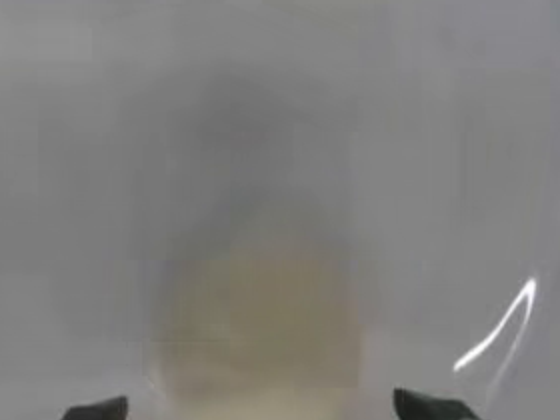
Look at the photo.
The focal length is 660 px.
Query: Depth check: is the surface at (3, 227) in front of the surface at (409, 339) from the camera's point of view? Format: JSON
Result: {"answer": true}
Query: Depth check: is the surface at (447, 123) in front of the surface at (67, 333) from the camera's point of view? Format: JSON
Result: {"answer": false}
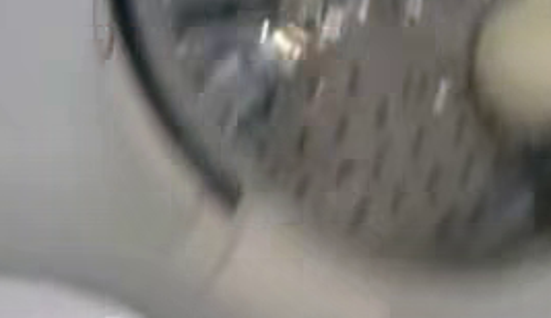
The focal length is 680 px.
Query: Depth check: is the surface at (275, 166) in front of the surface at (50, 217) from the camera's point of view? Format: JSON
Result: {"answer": true}
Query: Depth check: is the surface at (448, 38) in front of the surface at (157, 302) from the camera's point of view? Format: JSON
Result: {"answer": true}
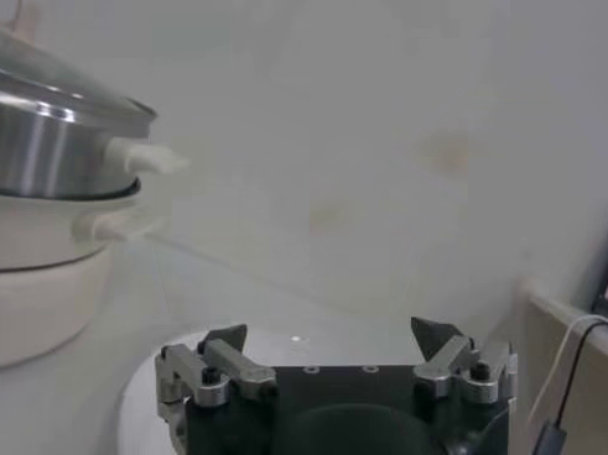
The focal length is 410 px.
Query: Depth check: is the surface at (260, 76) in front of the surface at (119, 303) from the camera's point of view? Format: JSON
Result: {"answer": false}
